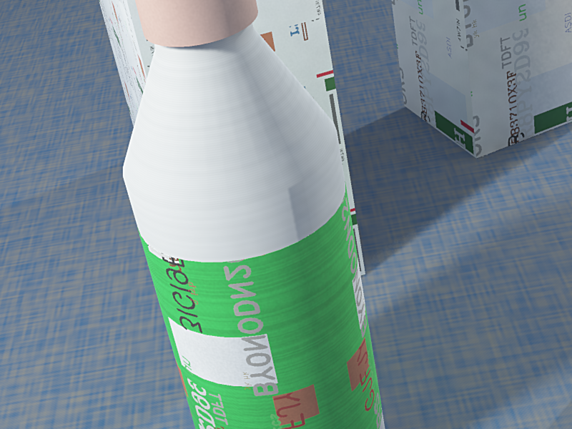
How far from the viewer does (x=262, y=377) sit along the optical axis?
30.5cm

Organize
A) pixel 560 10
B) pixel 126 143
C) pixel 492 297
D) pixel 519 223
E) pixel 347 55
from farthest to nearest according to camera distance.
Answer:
pixel 347 55, pixel 126 143, pixel 560 10, pixel 519 223, pixel 492 297

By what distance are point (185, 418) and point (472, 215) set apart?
15.5cm

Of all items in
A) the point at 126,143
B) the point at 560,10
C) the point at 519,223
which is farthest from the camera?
the point at 126,143

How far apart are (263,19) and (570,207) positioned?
0.537 ft

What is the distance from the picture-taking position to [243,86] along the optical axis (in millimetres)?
274

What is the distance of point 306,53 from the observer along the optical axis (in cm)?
38.4

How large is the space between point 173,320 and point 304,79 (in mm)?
118

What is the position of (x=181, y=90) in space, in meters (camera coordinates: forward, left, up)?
(0.274, 0.026, 0.031)

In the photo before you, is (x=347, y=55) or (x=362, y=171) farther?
(x=347, y=55)

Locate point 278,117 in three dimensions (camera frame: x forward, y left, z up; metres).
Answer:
(0.278, 0.002, 0.025)

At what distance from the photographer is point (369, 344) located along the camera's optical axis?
33.1 centimetres

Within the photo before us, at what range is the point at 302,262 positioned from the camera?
0.952ft

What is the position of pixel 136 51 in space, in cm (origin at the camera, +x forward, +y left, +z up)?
(38.0, 5.2, 5.7)

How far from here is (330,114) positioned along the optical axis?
39.8 cm

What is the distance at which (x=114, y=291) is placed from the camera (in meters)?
0.46

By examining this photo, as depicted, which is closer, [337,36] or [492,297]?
[492,297]

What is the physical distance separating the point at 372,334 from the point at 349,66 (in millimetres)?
236

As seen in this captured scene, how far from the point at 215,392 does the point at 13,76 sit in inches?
16.22

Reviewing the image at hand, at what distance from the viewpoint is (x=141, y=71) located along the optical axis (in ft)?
1.26

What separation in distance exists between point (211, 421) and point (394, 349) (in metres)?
0.10

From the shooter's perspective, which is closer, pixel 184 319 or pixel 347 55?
pixel 184 319

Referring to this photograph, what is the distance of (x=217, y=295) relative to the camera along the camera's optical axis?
0.29m
